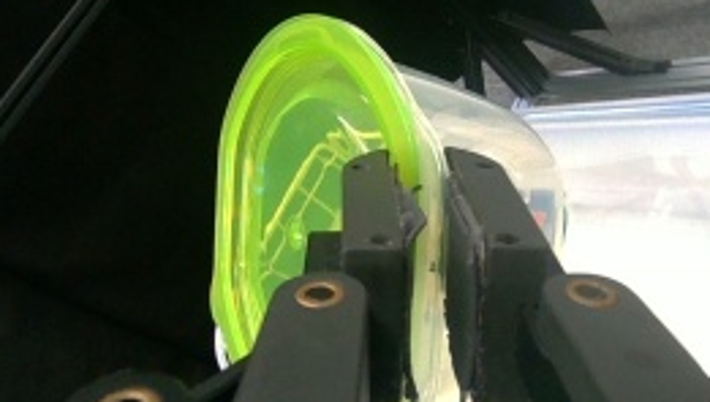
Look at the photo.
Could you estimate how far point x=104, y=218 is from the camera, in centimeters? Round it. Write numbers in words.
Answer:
one hundred eighteen centimetres
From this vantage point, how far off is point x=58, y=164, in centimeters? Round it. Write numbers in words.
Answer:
one hundred eleven centimetres
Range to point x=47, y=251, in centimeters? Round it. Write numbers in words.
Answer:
one hundred thirteen centimetres
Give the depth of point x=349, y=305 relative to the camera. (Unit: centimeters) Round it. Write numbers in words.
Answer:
seven centimetres
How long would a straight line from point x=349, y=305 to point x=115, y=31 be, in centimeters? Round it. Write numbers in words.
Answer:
one hundred twenty centimetres
